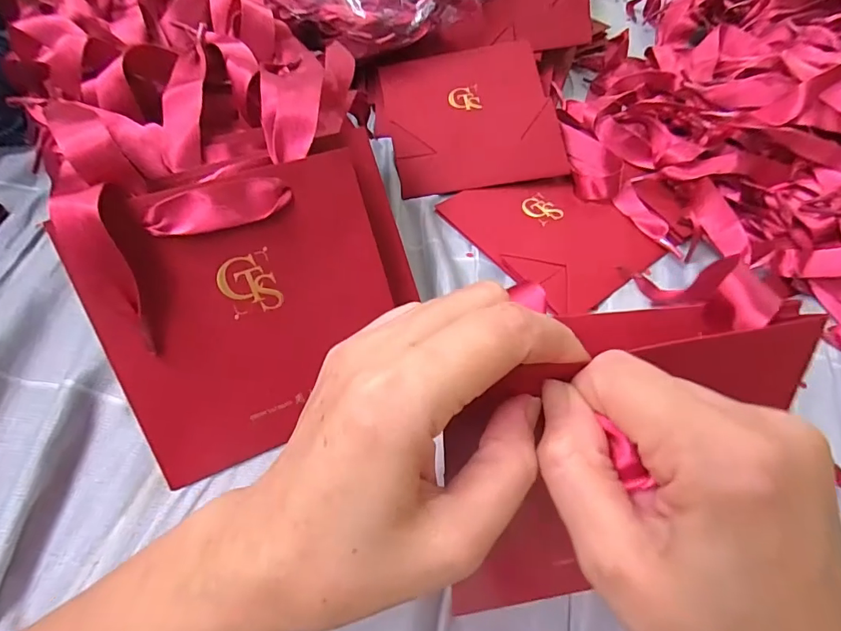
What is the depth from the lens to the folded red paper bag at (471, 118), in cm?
40.0
